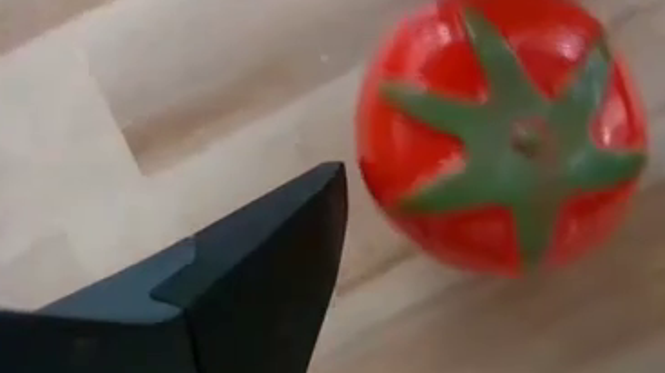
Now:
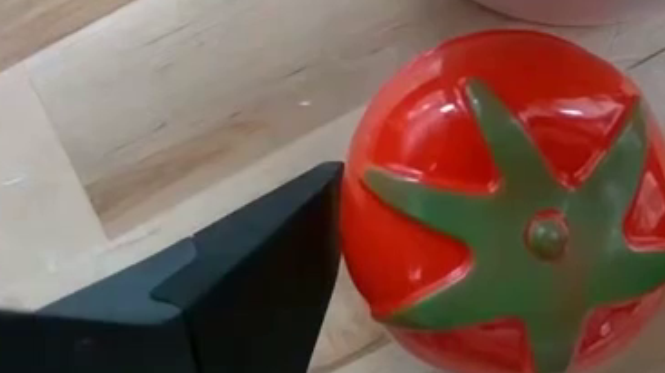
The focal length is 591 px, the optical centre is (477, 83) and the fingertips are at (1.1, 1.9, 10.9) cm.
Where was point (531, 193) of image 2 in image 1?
[516, 102]
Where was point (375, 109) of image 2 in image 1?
[389, 39]
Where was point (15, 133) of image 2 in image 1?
[60, 82]
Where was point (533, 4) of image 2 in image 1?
out of view
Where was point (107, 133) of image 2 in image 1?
[143, 82]
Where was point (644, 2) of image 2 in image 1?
out of view
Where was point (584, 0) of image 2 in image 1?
out of view
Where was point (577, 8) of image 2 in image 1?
out of view
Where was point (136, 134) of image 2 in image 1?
[170, 84]
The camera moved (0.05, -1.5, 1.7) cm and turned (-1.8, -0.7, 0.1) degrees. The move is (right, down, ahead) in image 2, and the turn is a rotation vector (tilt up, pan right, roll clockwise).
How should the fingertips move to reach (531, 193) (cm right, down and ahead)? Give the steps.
Same point in image 1: (516, 102)
Lens distortion: small
Without the rotation = (516, 102) rotated by (1.8, 0.7, -0.1) degrees = (523, 83)
Shift in y = 83 - 193 = -110 px
Pixels from centre = 83 - 83 = 0 px
Depth = (focal length * move down - pixels from centre * move ahead) / shift = (591 * (-1.5) - 0 * 1.7) / (-110) = (-886.5 - 0) / (-110) = -886.5 / (-110) = 8.1 cm
Right of the camera = (x - centre x) * depth / focal length = (531 - 477) * 8.1 / 591 = 0.7 cm
Down from the camera = (y - centre y) * depth / focal length = (193 - 83) * 8.1 / 591 = 1.5 cm
From the fingertips = (right, down, depth) - fingertips = (0.7, 1.5, 8.1) - (1.1, 1.9, 10.9) = (-0.4, -0.4, -2.8) cm
If I closed now, would that point be between the fingertips? maybe
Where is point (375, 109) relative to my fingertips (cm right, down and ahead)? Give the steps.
Same point in image 1: (389, 39)
Lens distortion: small
Without the rotation = (389, 39) rotated by (1.8, 0.7, -0.1) degrees = (396, 21)
Shift in y = 21 - 109 = -88 px
Pixels from centre = 21 - 83 = -62 px
Depth = (focal length * move down - pixels from centre * move ahead) / shift = (591 * (-1.5) - (-62) * 1.7) / (-88) = (-886.5 - (-105.4)) / (-88) = -781.1 / (-88) = 8.9 cm
Right of the camera = (x - centre x) * depth / focal length = (375 - 477) * 8.9 / 591 = -1.5 cm
Down from the camera = (y - centre y) * depth / focal length = (109 - 83) * 8.9 / 591 = 0.4 cm
From the fingertips = (right, down, depth) - fingertips = (-1.5, 0.4, 8.9) - (1.1, 1.9, 10.9) = (-2.6, -1.5, -2.0) cm
If I closed now, would that point be between the fingertips? no
